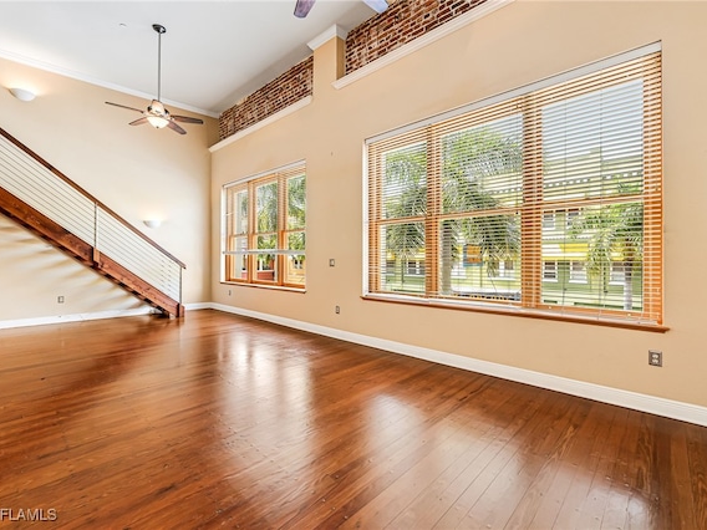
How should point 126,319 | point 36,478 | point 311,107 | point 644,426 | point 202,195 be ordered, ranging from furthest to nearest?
point 202,195 → point 126,319 → point 311,107 → point 644,426 → point 36,478

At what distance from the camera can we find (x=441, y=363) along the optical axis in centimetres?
367

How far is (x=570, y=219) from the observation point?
2.88 metres

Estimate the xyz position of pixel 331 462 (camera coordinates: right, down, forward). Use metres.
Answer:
(-0.12, 1.09, 1.91)

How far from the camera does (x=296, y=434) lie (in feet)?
7.30

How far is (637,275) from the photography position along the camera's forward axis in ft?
8.42

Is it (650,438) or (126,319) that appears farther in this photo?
(126,319)

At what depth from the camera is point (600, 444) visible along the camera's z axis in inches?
80.2

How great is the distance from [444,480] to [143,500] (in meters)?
1.44

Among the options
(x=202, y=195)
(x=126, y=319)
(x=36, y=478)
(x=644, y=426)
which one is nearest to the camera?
(x=36, y=478)

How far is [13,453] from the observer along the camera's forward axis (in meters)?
2.06

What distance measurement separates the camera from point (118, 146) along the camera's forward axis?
6.66 metres

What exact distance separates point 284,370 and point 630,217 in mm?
3338

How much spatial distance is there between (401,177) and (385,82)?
119cm

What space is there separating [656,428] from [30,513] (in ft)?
11.5

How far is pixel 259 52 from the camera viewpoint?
5395mm

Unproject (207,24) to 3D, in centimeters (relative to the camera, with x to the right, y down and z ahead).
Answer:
(-194, -322, 471)

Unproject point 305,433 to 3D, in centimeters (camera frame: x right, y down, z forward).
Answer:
(-30, 109, 223)

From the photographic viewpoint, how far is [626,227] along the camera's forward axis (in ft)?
8.55

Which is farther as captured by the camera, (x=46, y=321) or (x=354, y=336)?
(x=46, y=321)

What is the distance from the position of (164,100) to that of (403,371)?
707 centimetres

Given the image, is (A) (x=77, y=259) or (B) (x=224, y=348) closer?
(B) (x=224, y=348)

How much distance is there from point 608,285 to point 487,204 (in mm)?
1267
